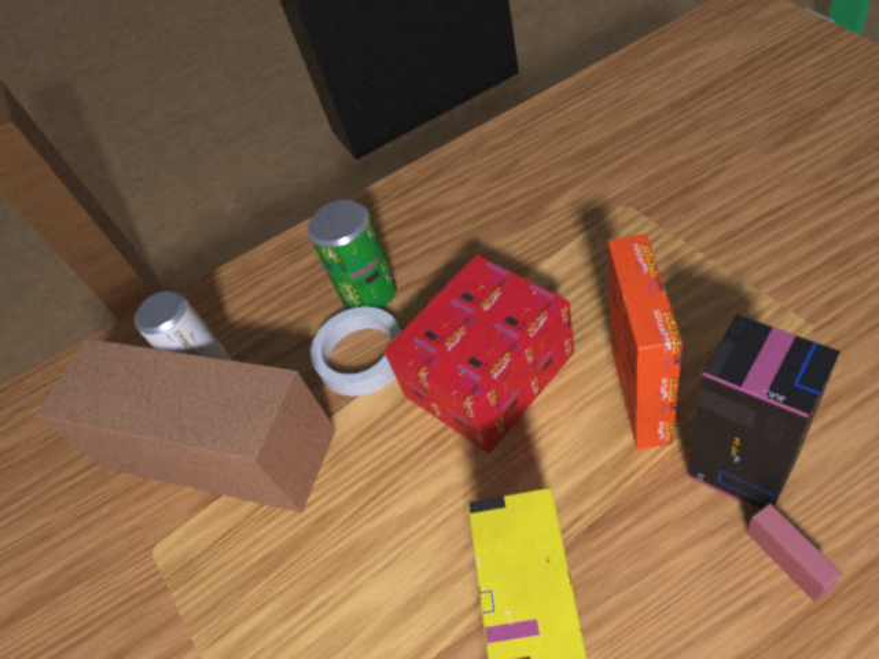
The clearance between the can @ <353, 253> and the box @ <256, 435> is 14.2 cm.
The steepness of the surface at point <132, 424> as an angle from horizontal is 0°.
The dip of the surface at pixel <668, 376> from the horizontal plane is 90°.
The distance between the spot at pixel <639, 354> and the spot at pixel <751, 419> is 8.9 cm.
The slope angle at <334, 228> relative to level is 0°.
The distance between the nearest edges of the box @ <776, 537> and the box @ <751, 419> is 0.6 cm.
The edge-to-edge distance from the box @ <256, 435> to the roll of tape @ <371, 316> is 4.1 cm.
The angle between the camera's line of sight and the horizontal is 52°.
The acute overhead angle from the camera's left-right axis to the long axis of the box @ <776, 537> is 58°.
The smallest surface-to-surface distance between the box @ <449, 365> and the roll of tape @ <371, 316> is 2.5 cm.
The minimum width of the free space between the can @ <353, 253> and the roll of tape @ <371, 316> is 0.5 cm.
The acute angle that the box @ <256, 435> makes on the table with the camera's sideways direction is 17°.
